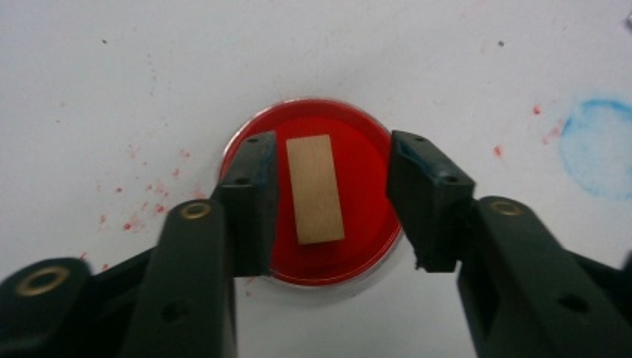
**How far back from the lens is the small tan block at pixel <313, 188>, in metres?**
0.108 m.

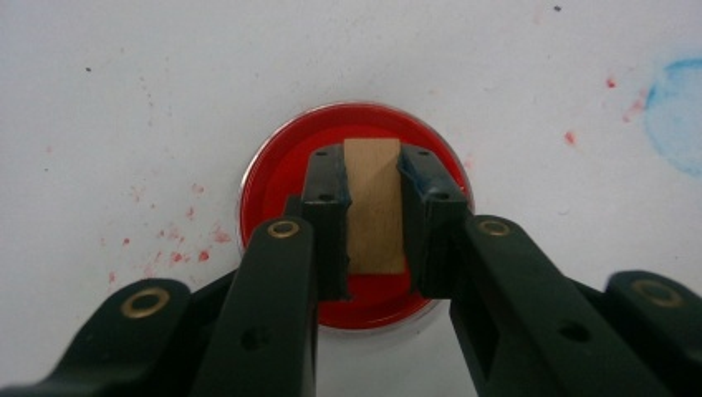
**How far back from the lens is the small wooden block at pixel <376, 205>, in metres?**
0.099 m.

